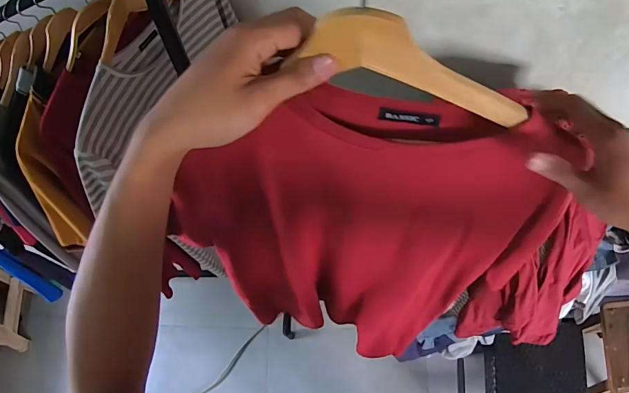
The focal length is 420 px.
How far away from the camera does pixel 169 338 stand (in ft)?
4.989

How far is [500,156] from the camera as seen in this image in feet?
1.150

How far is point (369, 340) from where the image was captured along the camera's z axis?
75.4 centimetres

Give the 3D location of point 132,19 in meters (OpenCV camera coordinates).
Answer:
(-0.332, -0.307, 0.647)

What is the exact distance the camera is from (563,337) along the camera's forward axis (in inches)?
36.25

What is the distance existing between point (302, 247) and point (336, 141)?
0.712ft

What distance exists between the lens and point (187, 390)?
1.397 meters

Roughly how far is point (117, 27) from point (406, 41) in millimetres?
550

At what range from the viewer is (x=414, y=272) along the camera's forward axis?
56.6 centimetres

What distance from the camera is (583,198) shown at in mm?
281

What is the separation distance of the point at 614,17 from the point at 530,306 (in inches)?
28.46

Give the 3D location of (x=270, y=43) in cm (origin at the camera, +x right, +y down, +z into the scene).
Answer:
(-3.3, -10.0, 26.6)

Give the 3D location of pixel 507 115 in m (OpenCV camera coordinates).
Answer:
(0.144, -0.065, 0.294)

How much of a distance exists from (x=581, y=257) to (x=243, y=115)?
79.3 cm

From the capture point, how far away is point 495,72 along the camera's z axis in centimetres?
98.9

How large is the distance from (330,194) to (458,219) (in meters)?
0.145

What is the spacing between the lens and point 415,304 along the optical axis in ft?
2.142

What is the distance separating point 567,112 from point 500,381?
873 mm
